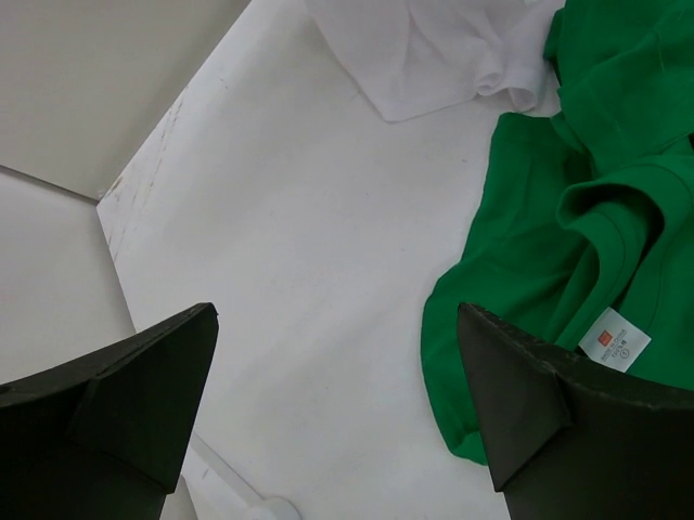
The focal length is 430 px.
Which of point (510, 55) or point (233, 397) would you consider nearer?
point (510, 55)

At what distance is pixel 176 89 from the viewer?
641 millimetres

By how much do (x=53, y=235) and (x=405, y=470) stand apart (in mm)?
552

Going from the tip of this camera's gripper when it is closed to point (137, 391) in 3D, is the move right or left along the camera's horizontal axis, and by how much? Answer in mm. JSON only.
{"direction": "left", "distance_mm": 42}

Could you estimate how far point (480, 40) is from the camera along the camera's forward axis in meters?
0.357

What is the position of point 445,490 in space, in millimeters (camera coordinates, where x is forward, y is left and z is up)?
(304, -69, -162)

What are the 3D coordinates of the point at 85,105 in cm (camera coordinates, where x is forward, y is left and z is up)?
(59.4, 37.5, 22.7)

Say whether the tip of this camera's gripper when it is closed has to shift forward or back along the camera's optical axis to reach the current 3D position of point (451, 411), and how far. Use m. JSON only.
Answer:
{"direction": "forward", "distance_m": 0.144}

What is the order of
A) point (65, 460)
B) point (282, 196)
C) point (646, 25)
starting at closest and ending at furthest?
1. point (65, 460)
2. point (646, 25)
3. point (282, 196)

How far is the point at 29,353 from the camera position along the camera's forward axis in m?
0.428

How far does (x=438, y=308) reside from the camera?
1.085 feet

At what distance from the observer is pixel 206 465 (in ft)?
1.330

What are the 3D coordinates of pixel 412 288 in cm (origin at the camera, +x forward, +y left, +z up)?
(35.4, -5.2, -1.9)

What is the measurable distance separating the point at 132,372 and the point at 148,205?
56.4 cm

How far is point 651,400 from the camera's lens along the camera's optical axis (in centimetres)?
6.1

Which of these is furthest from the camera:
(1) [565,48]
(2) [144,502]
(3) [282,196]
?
(3) [282,196]

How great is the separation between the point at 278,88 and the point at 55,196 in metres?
0.403

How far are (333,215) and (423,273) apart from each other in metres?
0.115

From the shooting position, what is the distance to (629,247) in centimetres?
22.3

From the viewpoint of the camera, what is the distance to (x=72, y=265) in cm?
56.1

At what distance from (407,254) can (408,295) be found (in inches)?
1.41

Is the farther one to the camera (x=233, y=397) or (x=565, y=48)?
(x=233, y=397)

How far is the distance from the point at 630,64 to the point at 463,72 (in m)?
0.153

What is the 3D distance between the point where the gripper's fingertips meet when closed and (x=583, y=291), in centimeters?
18.0

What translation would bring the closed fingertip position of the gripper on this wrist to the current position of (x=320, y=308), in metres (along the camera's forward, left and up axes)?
(0.248, 0.022, -0.023)

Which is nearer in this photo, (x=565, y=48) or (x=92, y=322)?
(x=565, y=48)

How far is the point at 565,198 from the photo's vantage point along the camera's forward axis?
24.9cm
